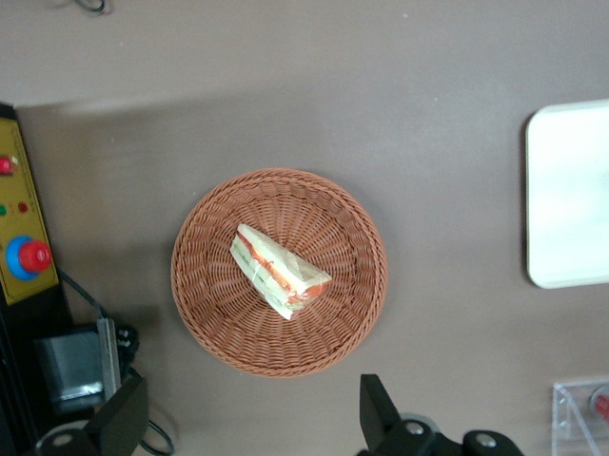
How about the basket, does it exceed 500 millimetres across? Reply YES or NO. Answer: NO.
